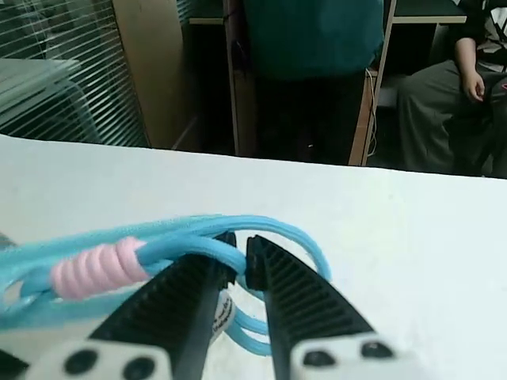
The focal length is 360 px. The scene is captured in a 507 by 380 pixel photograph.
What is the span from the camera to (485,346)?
0.332 metres

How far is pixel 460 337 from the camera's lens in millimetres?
339

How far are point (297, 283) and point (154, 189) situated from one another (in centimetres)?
44.9

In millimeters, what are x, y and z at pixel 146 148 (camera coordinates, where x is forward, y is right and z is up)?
(611, -194, 70)

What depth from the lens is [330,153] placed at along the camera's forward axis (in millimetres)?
1211

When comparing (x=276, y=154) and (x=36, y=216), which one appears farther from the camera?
(x=276, y=154)

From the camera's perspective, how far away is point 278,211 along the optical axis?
47.8 centimetres

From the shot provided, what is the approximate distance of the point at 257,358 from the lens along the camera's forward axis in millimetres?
327

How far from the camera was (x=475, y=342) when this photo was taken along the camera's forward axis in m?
0.335

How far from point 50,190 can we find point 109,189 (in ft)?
0.281

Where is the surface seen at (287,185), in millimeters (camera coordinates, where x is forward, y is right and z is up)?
(521, 39, 7)

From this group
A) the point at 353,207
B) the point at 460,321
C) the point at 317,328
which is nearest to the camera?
the point at 317,328

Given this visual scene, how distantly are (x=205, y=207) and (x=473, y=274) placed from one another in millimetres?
333

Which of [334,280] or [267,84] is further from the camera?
[267,84]

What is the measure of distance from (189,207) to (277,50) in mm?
635

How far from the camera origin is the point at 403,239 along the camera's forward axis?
0.436m

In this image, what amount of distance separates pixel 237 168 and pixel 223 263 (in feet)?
1.442

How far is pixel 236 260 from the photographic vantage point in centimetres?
12.4

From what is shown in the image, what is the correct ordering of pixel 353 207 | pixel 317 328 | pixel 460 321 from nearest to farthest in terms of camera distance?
pixel 317 328 < pixel 460 321 < pixel 353 207

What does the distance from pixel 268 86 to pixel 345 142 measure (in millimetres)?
327

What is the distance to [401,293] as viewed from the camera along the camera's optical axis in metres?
0.379

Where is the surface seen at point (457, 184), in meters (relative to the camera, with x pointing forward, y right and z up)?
(0.520, 0.284, 0.008)

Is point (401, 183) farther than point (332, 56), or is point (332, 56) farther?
point (332, 56)
